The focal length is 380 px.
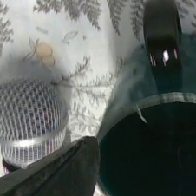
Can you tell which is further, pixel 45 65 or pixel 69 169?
pixel 45 65

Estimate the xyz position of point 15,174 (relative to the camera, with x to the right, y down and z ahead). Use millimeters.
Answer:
(-21, 21, 112)

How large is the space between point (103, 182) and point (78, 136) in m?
0.103

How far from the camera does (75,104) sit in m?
0.284

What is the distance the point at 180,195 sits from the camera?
8.69 inches

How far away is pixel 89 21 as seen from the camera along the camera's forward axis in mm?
247

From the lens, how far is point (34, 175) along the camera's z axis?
10.6cm

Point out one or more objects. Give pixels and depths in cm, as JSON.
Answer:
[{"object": "dark teal mug", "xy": [182, 136], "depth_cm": 26.5}]

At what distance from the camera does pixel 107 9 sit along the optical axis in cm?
24.1

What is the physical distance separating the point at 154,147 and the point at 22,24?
114mm

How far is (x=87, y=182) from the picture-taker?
14.1cm

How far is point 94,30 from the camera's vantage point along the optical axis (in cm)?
25.0

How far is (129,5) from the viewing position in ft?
0.775

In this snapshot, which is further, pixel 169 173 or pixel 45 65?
pixel 45 65

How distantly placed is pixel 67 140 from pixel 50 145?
40 mm

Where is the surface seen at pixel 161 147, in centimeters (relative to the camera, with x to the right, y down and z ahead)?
(4.3, 3.4, 25.7)

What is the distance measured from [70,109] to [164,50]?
0.421 feet
